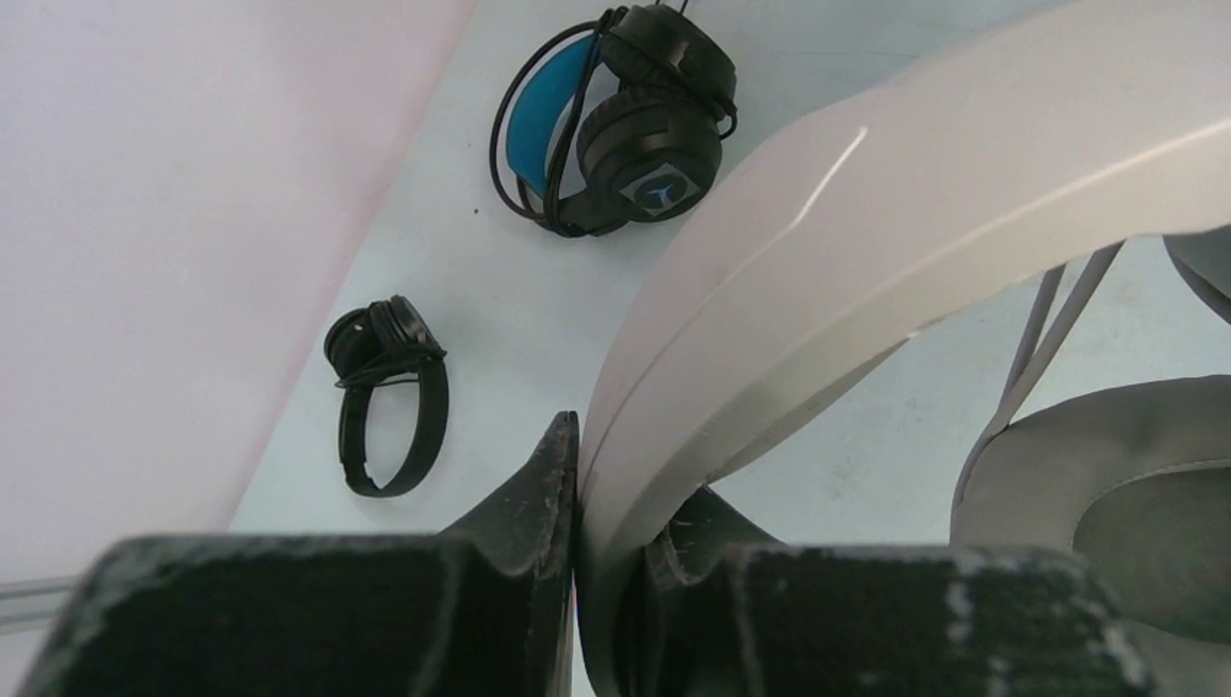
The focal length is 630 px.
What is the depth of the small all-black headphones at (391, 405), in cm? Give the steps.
Actual span: about 16.3 cm
Endpoints: (377, 302), (404, 492)
Span in pixels = sqrt((404 - 377)^2 + (492 - 302)^2) = 192 px
Depth = focal length * actual span / span in pixels = 630 * 16.3 / 192 = 53.5 cm
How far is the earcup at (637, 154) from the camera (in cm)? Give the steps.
Actual span: about 9.7 cm
Endpoints: (578, 154), (720, 154)
Span in pixels = 720 - 578 = 142 px
Depth = focal length * actual span / span in pixels = 630 * 9.7 / 142 = 43.0 cm
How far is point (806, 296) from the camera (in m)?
0.068
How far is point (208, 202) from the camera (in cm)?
54.4
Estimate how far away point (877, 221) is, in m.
0.066
